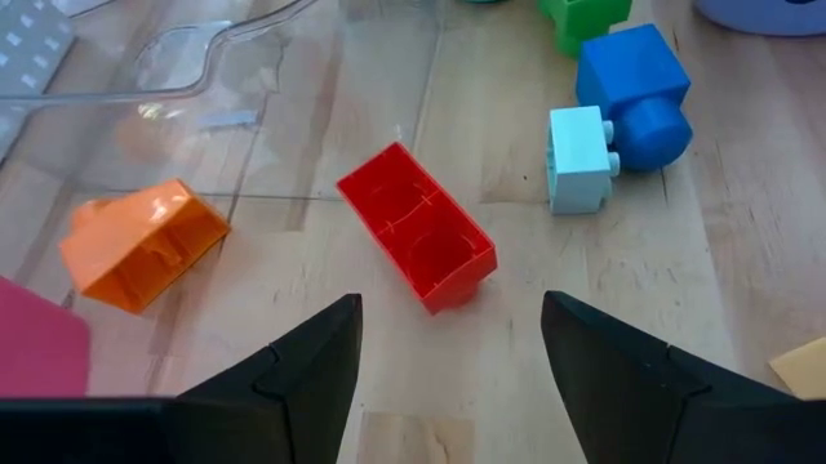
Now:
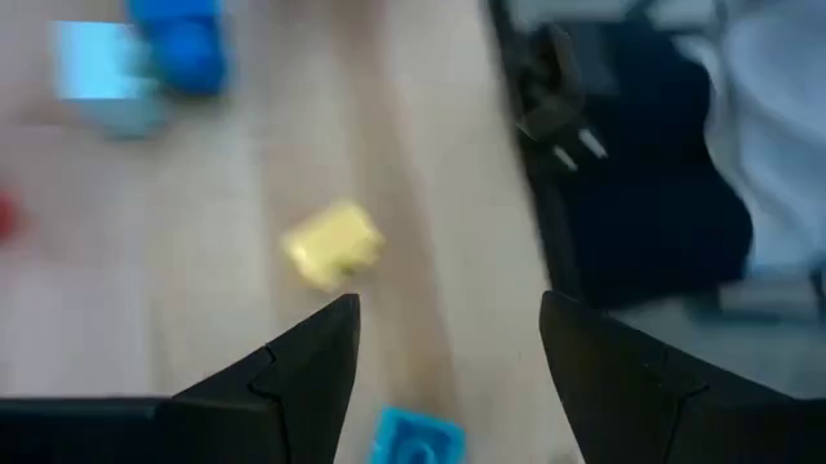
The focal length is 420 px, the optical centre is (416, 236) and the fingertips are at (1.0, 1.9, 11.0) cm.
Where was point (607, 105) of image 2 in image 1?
out of view
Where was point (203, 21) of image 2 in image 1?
[672, 95]
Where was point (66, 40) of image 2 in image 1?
[552, 123]
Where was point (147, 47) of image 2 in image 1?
[612, 125]
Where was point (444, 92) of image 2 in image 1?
out of view
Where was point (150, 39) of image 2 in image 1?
[613, 119]
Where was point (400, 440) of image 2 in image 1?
out of view
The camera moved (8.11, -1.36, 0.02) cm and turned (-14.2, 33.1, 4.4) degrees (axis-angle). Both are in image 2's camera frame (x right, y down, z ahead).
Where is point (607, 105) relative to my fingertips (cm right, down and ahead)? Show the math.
In image 1: out of view, so can't triangulate
Depth by eye ≈ 22.5 cm
Right of the camera = (x - centre x) × depth / focal length = (607 - 416) × 22.5 / 420 = 10.2 cm
Down from the camera = (y - centre y) × depth / focal length = (105 - 236) × 22.5 / 420 = -7.0 cm
Offset = (right, down, depth) - fingertips = (10.2, -7.0, 22.5) - (1.0, 1.9, 11.0) = (9.2, -8.9, 11.5) cm
Between the fingers? no
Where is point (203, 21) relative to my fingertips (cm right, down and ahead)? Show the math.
In image 1: (672, 95)
Lens distortion: small
With the camera's turn undone = (672, 95) rotated by (14.2, -33.1, -4.4) degrees = (400, -13)
Shift in x = 400 - 203 = 197 px
Pixels from centre = 400 - 416 = -16 px
Depth = (focal length × move right - pixels from centre × move ahead) / shift = (420 × 8.11 - (-16) × 0.02) / 197 = (3406.2 - (-0.32)) / 197 = 3406.52 / 197 = 17.3 cm
Right of the camera ≈ -8.9 cm
Down from the camera ≈ -9.0 cm
Offset = (right, down, depth) - fingertips = (-8.9, -9.0, 17.3) - (1.0, 1.9, 11.0) = (-9.9, -10.9, 6.3) cm
Between the fingers? no
